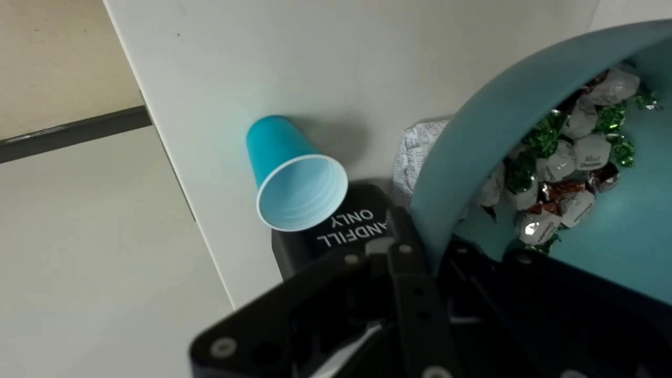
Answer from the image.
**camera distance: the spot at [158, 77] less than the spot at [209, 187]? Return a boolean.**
true

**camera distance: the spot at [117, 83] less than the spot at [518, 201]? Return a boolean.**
false

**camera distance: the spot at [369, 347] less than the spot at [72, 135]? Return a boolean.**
true

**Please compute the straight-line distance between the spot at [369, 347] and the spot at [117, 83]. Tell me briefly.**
As the crow flies, the spot at [369, 347] to the spot at [117, 83] is 1.399 m.

